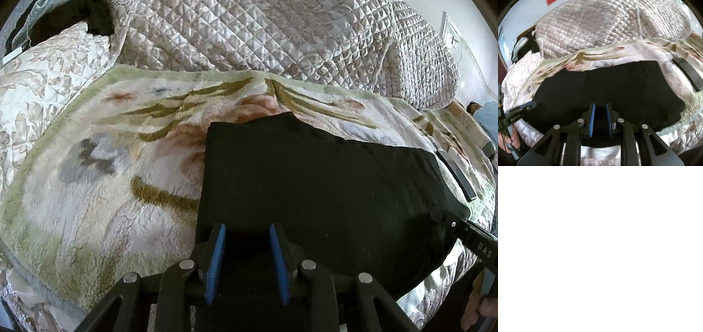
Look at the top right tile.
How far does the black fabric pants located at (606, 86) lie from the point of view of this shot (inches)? Approx. 6.5 inches.
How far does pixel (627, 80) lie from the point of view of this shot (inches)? Approx. 6.2 inches.
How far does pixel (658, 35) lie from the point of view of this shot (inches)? Approx. 13.8 inches.
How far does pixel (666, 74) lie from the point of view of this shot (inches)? Approx. 6.1 inches.
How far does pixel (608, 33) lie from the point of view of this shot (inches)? Approx. 16.1 inches.
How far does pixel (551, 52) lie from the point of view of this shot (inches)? Approx. 20.2 inches.
